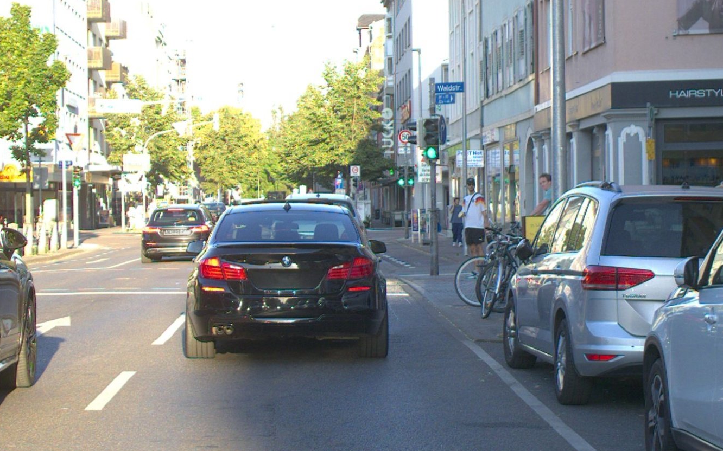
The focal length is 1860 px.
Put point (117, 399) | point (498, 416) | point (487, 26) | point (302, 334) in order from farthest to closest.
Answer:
point (487, 26) → point (302, 334) → point (117, 399) → point (498, 416)

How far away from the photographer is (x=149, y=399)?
14.0m

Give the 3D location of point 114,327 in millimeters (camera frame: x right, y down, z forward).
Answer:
(-2883, 1185, 21682)

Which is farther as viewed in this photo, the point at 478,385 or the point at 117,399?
the point at 478,385

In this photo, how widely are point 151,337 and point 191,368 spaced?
356 cm

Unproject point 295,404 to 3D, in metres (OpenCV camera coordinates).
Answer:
(-0.49, 1.31, 13.77)

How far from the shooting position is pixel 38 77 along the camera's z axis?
182ft

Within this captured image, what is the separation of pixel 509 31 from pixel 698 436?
53241 millimetres

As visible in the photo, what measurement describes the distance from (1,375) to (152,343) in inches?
251

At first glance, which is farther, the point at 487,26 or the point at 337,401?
the point at 487,26

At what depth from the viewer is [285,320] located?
16.2 m

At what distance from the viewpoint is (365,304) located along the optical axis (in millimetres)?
16283

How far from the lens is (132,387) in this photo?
14.9 metres

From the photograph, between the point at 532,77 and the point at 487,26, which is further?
the point at 487,26

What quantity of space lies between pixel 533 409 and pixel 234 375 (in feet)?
10.9

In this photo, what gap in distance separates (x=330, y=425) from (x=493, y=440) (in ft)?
4.30

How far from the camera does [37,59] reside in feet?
182

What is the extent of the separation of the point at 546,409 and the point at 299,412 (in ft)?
5.89

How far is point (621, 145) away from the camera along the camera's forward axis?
135ft

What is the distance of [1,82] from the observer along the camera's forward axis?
5544 cm

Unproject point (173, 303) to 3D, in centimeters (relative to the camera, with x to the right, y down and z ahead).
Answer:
(-268, 111, 2650)

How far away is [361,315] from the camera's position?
16.2 metres

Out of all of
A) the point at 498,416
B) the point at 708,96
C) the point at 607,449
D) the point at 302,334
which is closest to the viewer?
the point at 607,449
